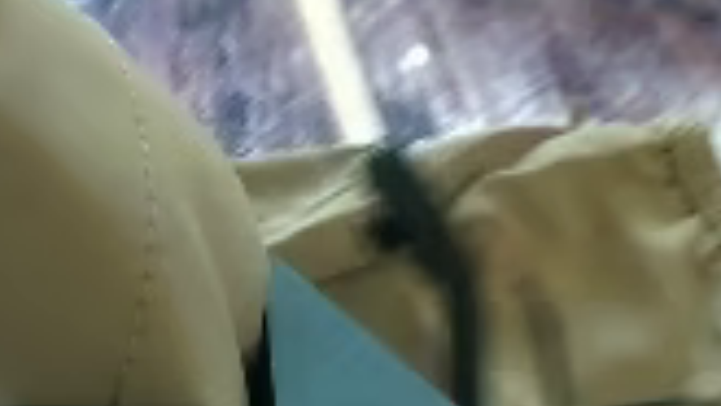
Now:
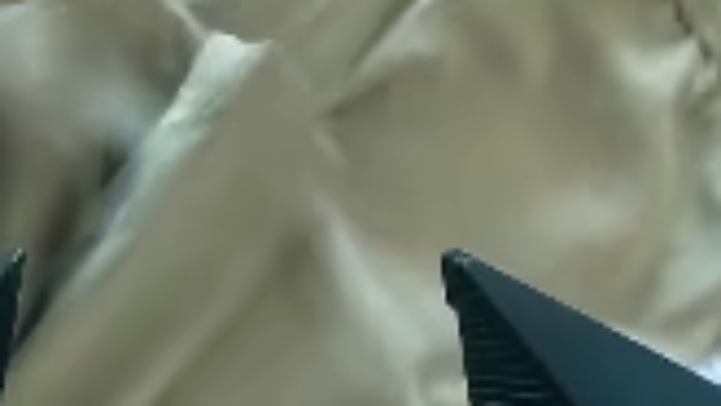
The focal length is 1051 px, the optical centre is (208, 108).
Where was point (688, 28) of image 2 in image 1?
[692, 208]
